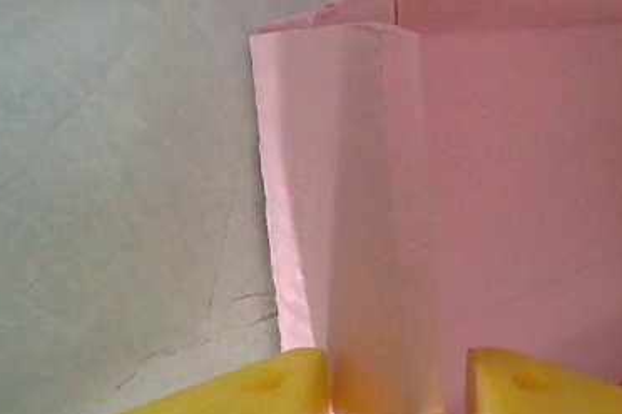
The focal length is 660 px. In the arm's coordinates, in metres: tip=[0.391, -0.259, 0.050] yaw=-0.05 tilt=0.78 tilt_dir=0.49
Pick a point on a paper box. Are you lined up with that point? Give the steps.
Paper box: at (485, 124)
Going straight down, the gripper lands at: (397, 382)
Gap right in the image ≈ 0.040 m
Gap up in the image ≈ 0.033 m
Image right, in the arm's axes = (cos(yaw), sin(yaw)) = (cos(-0.05), sin(-0.05)) = (0.999, -0.050)
Image up, in the arm's axes = (-sin(yaw), cos(yaw)) = (0.050, 0.999)
Move = gap right * image right + gap up * image up = 0.040 * (0.999, -0.050) + 0.033 * (0.050, 0.999) = (0.042, 0.031) m
Goal = tip + move = (0.391, -0.259) + (0.042, 0.031) = (0.433, -0.228) m
Length of the move = sqrt(0.042^2 + 0.031^2) = 0.052 m
Lined up (within 0.02 m)? 0.052 >= 0.02, so no
